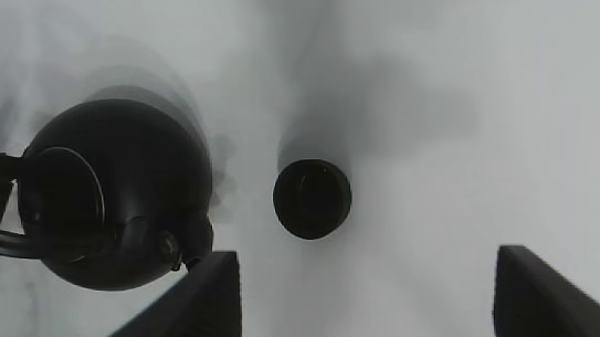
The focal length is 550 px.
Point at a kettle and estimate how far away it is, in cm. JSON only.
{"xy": [112, 179], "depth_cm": 32.9}
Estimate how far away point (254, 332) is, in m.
0.411
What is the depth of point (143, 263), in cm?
33.4
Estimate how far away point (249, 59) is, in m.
0.400
